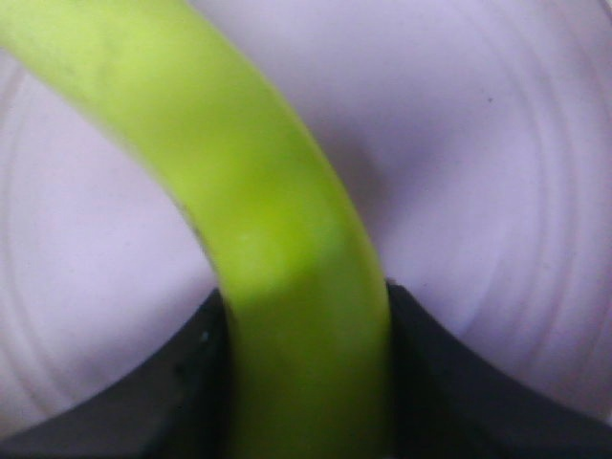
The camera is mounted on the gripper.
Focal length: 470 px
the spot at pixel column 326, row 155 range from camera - 135 millimeters.
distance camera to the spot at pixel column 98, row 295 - 135 millimeters.
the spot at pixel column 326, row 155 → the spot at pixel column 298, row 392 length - 69 millimeters.
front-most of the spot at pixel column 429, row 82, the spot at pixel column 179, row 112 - The spot at pixel column 179, row 112.
